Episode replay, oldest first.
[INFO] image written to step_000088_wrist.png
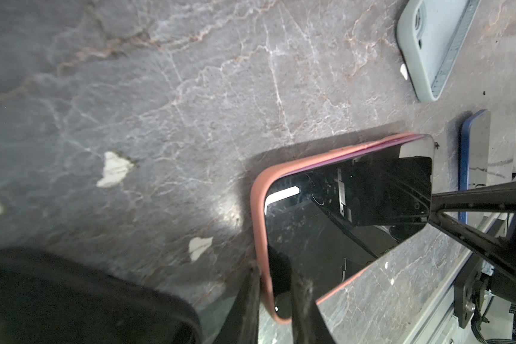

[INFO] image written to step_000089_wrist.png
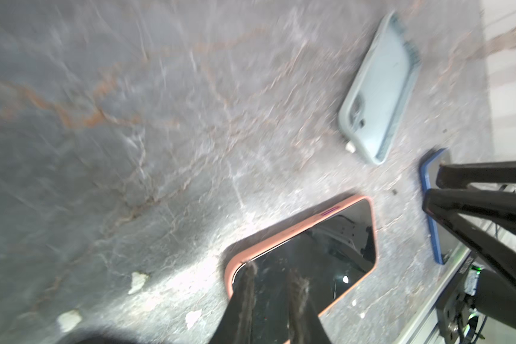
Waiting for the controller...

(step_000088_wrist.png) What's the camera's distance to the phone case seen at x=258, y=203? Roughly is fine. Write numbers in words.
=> three inches
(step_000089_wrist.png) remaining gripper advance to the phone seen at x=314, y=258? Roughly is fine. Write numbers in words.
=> two inches
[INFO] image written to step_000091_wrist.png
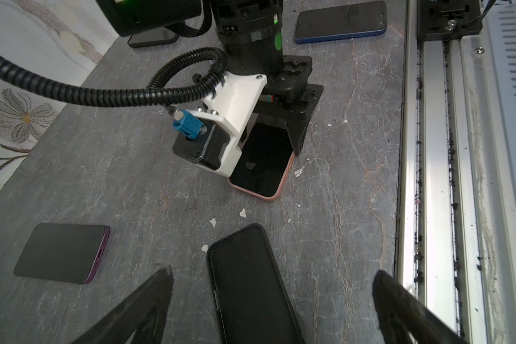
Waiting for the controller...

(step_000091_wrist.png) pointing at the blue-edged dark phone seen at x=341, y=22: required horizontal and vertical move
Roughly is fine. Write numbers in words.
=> five inches right, then five inches up
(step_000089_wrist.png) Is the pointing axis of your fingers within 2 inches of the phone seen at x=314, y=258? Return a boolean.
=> false
